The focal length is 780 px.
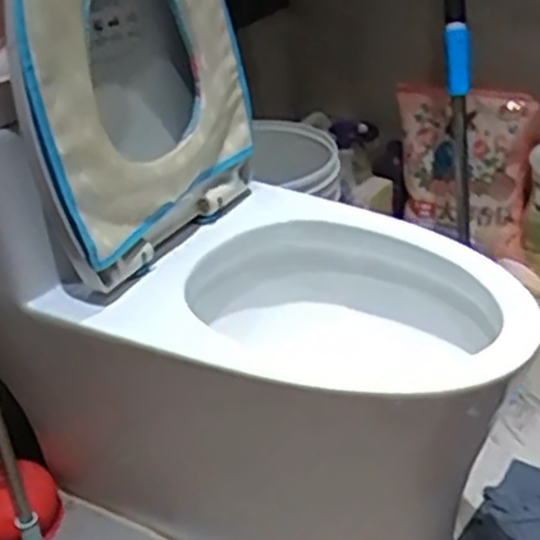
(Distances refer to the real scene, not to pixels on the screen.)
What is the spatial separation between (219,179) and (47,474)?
0.493 metres

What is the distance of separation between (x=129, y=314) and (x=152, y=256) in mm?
98

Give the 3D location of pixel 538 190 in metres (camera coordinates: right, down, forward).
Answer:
(0.513, -0.155, 1.550)

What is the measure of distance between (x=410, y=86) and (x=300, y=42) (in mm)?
251

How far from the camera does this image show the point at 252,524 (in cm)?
102.0

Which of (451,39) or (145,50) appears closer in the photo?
(145,50)

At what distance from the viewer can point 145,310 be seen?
93.3cm

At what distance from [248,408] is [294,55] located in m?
0.901

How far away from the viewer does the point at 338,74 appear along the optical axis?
1.656m

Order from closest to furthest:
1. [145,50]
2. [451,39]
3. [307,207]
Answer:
[145,50], [307,207], [451,39]

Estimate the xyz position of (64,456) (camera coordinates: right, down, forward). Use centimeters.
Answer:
(-27.7, 25.1, 104.8)

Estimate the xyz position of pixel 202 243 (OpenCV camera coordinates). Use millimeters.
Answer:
(-92, -36, 1065)

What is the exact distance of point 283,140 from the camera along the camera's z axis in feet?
4.337

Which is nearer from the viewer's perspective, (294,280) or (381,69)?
(294,280)

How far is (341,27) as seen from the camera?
165.3 centimetres

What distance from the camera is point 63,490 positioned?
3.891 feet

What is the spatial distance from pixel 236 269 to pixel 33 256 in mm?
285

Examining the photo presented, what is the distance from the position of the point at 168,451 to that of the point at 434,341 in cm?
36.0

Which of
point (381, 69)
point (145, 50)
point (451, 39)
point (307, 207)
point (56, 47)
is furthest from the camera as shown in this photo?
point (381, 69)

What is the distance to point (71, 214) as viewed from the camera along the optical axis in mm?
837

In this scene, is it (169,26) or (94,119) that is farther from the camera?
(169,26)

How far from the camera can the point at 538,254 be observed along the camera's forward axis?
1570 mm

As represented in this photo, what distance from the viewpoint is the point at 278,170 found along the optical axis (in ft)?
4.292
